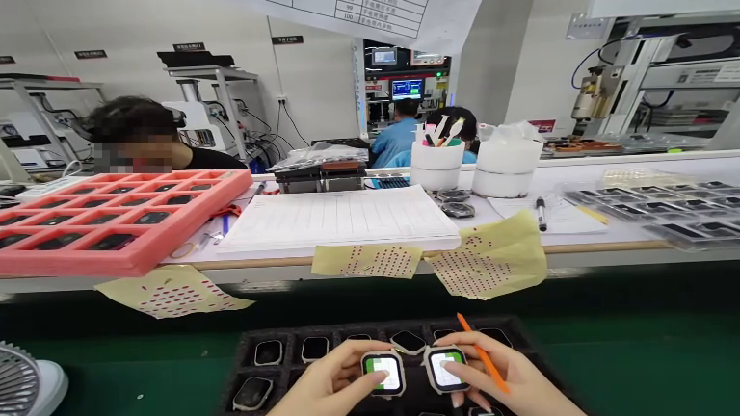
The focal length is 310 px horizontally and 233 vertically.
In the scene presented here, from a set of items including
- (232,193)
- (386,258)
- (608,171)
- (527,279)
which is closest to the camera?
(386,258)

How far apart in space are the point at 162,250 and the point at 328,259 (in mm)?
199

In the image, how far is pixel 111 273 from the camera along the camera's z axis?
1.012 ft

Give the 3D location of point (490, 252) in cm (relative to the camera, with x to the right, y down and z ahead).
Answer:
(13.4, 6.7, 35.0)

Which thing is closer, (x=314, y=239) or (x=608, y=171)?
(x=314, y=239)

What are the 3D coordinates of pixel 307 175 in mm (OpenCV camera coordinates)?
(-115, -78, 559)

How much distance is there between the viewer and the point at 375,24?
21.2 cm

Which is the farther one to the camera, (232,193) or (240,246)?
(232,193)

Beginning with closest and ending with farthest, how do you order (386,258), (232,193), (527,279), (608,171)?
(386,258), (527,279), (232,193), (608,171)

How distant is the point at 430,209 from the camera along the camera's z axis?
18.12 inches

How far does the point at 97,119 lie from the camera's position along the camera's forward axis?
0.856 metres

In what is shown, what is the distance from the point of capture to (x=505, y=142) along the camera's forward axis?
48.6 centimetres

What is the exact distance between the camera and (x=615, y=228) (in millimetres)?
400

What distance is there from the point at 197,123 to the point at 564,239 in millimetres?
2534

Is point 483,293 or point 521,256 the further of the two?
point 483,293

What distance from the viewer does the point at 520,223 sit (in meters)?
0.315

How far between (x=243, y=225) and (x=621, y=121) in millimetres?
1640

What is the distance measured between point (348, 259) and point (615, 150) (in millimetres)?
1191

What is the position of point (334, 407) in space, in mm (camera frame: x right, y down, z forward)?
(-28, 212, 230)

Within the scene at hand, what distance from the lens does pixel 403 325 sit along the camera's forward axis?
47.5 centimetres

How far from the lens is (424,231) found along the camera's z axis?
39.2 centimetres

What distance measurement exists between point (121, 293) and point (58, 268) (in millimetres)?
84

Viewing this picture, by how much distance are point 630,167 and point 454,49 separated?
2.054 feet
